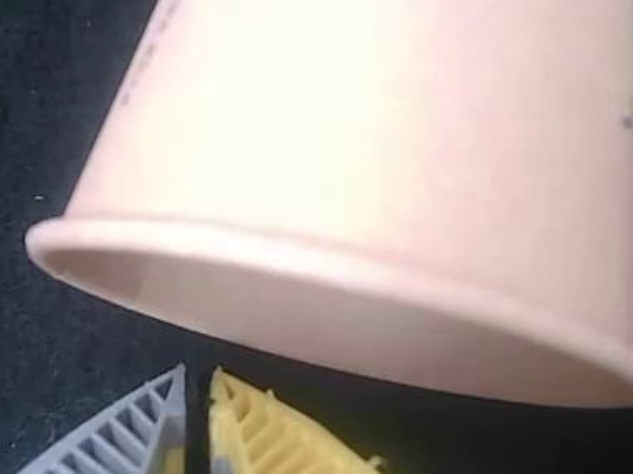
[request] Does point (556, 417) fall at a range of less than 70 millimetres from the camera?
(a) Yes (b) No
[reply] (b)
[request] What's the camera's distance to point (58, 165)?
(a) 306 millimetres (b) 141 millimetres
[reply] (b)
[request] How far into the scene is point (430, 473), counting from the camera?
(a) 85 millimetres (b) 214 millimetres (c) 135 millimetres
[reply] (c)
